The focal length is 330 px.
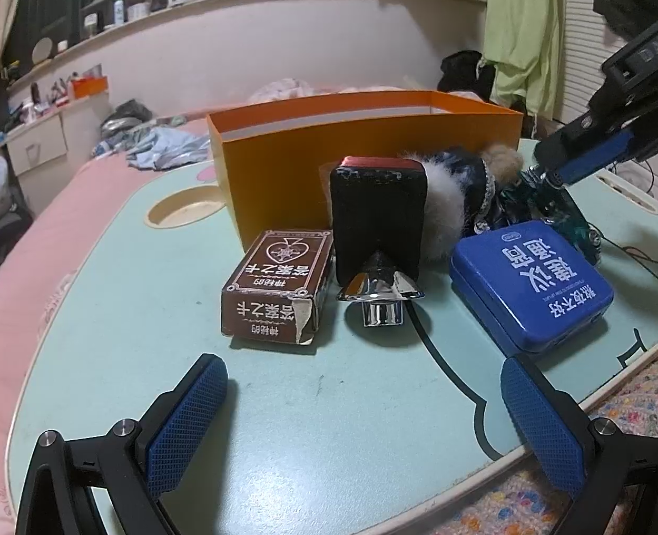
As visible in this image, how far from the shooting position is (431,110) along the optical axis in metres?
0.32

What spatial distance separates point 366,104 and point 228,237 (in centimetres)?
19.4

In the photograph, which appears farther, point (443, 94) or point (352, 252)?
point (443, 94)

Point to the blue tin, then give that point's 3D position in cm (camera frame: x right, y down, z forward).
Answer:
(531, 282), at (8.2, 0.7, 11.4)

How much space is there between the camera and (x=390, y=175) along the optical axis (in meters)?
0.12

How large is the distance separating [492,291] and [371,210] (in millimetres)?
59

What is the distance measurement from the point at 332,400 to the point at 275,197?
0.11 metres

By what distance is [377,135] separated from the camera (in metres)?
0.18

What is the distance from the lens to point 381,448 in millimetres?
93

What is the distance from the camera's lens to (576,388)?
0.311 ft

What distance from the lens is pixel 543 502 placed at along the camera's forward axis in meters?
0.07

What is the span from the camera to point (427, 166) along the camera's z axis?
154mm

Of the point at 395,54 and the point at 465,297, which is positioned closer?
the point at 465,297

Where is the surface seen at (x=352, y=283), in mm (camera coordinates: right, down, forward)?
(9, 7, 130)

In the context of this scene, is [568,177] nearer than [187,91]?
Yes

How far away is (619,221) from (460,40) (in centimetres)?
147.1

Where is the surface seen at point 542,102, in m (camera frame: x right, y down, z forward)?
(0.721, -0.576, 0.834)

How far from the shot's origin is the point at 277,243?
156 mm
